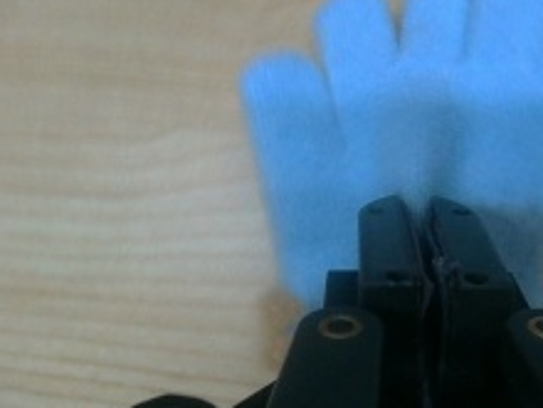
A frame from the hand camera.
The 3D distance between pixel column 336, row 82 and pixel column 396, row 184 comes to 0.04 meters.
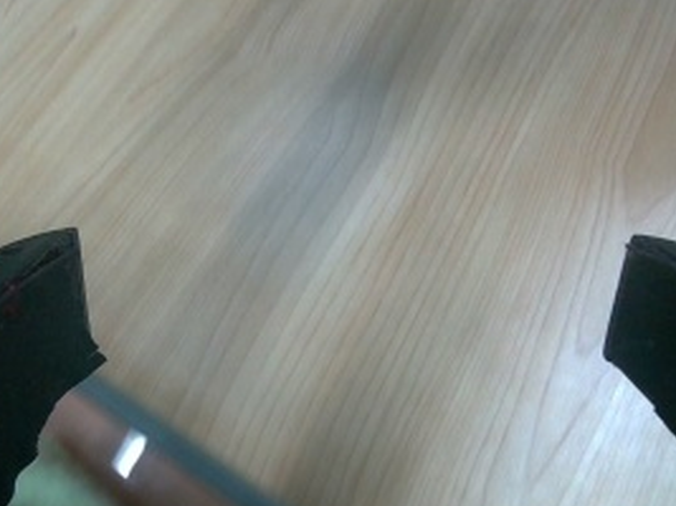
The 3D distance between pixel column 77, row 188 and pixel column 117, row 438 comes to 0.12 meters.
